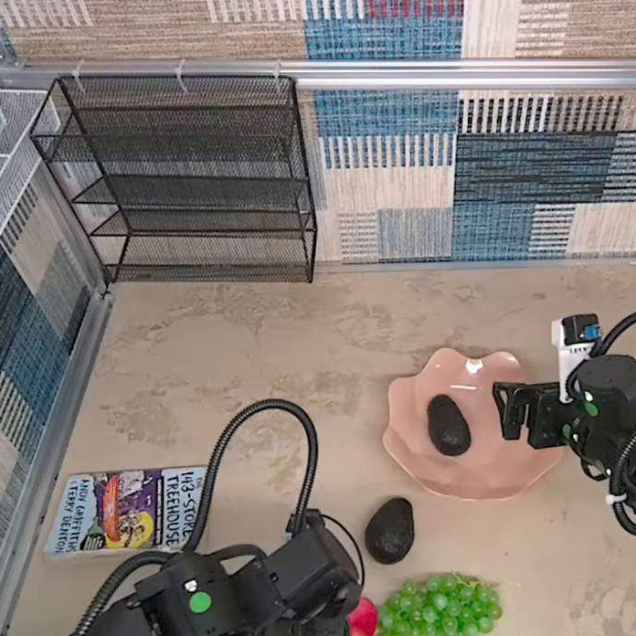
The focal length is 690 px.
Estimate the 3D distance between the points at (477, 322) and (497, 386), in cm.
35.4
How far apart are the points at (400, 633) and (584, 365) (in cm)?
40.0
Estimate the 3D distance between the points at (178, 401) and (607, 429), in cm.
68.2
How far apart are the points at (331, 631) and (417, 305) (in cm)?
63.0
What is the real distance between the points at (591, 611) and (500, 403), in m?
0.294
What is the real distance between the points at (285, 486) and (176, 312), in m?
0.395
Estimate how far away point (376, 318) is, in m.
1.166
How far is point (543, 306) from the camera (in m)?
1.187
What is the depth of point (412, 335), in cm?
113.5
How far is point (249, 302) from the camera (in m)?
1.194
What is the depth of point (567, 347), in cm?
73.9
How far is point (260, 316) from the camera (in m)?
1.171
